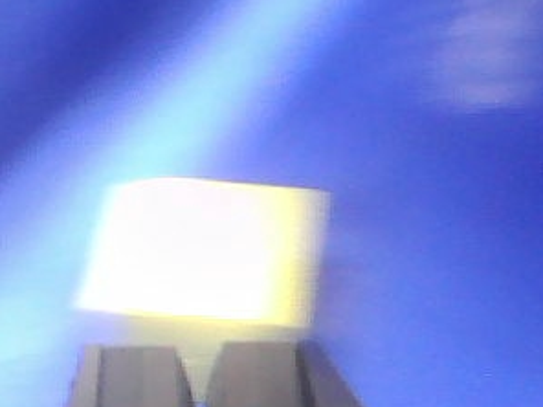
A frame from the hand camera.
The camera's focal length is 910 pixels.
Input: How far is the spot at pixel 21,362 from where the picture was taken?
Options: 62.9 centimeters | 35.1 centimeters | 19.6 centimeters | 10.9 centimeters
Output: 35.1 centimeters
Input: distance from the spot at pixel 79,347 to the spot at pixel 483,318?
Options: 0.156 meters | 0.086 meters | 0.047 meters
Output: 0.156 meters
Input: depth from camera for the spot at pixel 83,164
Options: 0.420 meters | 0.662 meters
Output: 0.420 meters
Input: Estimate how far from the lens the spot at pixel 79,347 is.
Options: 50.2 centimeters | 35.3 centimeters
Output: 35.3 centimeters
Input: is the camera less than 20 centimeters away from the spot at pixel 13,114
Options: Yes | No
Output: No
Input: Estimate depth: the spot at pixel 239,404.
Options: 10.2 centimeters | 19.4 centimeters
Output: 10.2 centimeters
